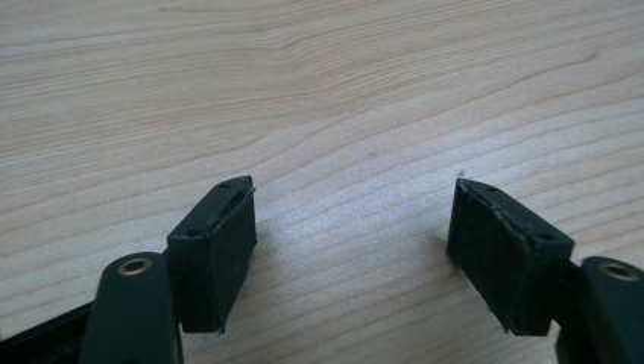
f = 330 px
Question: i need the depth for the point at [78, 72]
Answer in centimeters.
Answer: ~14.5 cm

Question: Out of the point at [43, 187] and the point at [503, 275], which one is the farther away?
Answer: the point at [43, 187]

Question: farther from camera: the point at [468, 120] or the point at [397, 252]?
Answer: the point at [468, 120]

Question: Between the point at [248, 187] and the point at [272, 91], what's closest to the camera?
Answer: the point at [248, 187]

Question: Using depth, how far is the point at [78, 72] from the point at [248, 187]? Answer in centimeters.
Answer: ~11.8 cm

